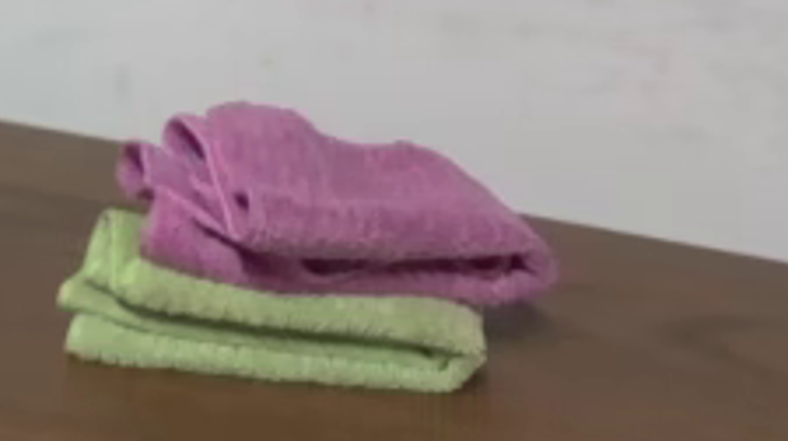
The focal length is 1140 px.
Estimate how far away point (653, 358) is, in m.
0.505
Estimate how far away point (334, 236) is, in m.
0.424
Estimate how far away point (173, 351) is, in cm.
44.1
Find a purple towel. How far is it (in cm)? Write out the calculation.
Location: (295, 211)
Endpoints: (121, 177), (537, 237)
Size in pixels = sqrt((537 - 121)^2 + (237 - 177)^2) = 420 px
Actual size ≈ 16.7 cm
Distance = focal length * actual size / size in pixels = 1140 * 16.7 / 420 = 45.3 cm
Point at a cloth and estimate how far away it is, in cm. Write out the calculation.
Location: (162, 320)
Endpoints: (79, 276), (456, 384)
Size in pixels = sqrt((456 - 79)^2 + (384 - 276)^2) = 392 px
Actual size ≈ 15.2 cm
Distance = focal length * actual size / size in pixels = 1140 * 15.2 / 392 = 44.2 cm
